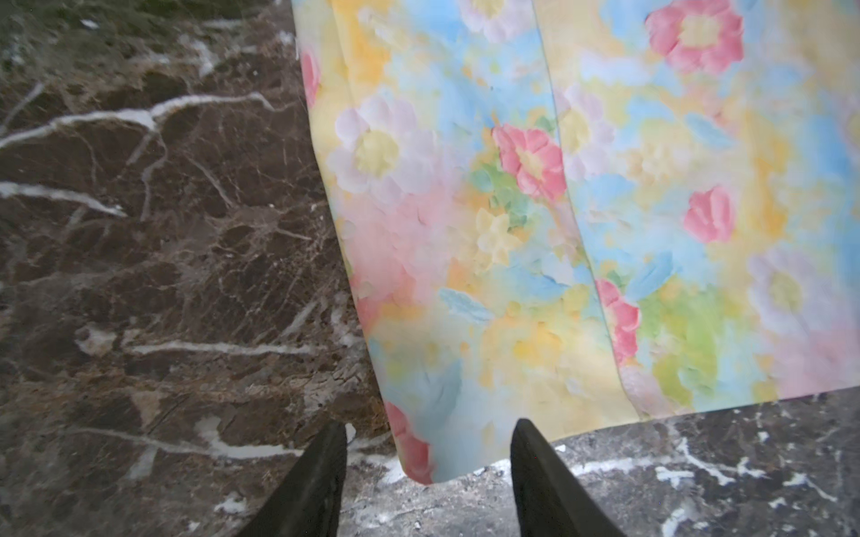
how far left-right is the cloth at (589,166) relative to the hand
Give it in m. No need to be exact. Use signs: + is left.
-0.08
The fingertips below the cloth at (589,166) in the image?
yes
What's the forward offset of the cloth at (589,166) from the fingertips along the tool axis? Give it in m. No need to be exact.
0.10
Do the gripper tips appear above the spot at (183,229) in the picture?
no
